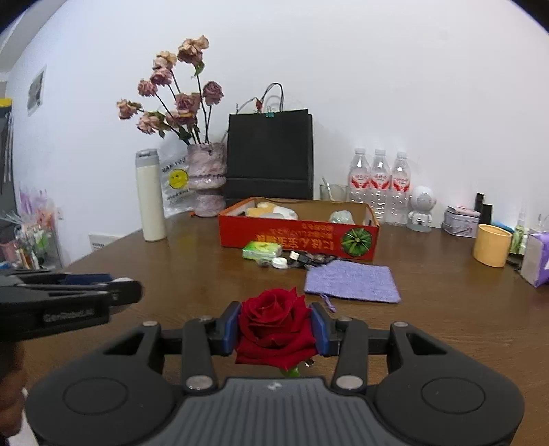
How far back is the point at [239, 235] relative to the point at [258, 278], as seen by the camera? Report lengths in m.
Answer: 0.111
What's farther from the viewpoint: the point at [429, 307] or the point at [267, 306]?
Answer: point at [429, 307]
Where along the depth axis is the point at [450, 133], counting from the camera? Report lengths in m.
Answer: 0.604
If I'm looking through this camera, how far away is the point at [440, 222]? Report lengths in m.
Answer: 0.715
